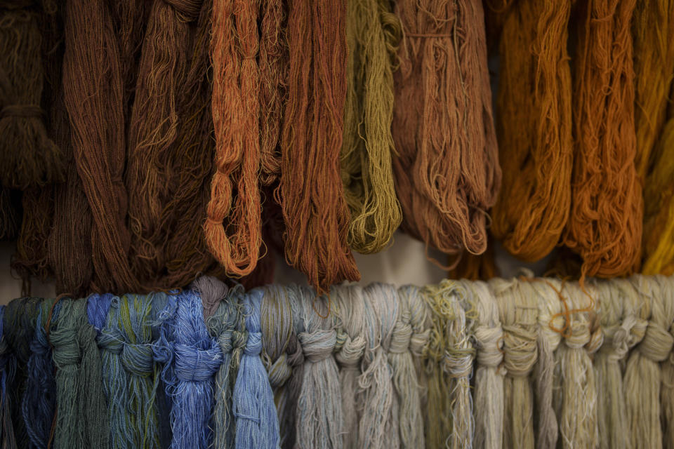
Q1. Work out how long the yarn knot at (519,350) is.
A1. 6.0cm

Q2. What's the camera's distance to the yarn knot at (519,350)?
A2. 73.1cm

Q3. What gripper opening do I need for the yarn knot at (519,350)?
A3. 3.9cm

